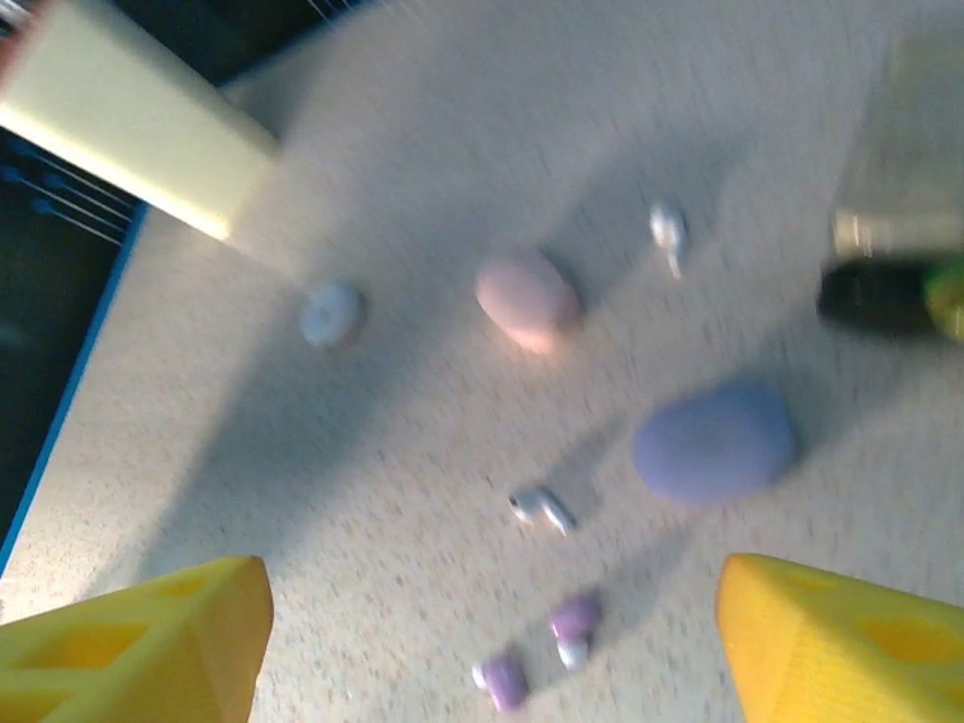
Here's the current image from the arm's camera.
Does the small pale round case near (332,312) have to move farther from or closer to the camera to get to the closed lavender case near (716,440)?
closer
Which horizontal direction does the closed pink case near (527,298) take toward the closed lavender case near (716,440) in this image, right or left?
right
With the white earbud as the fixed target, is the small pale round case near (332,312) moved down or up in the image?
down
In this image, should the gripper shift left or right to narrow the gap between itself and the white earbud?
right
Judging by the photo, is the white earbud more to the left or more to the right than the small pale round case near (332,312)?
right
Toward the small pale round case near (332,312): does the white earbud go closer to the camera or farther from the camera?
farther
